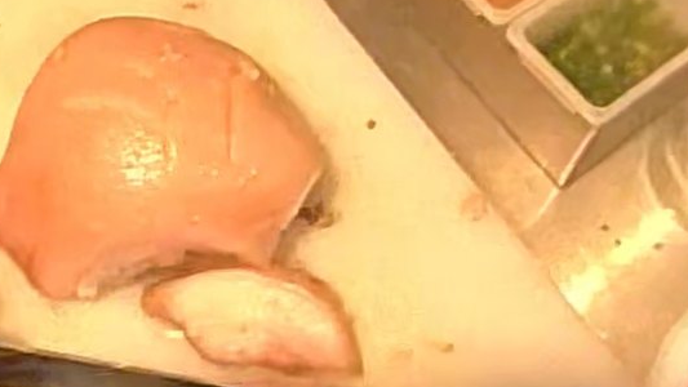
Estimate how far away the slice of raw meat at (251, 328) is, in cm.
51.6
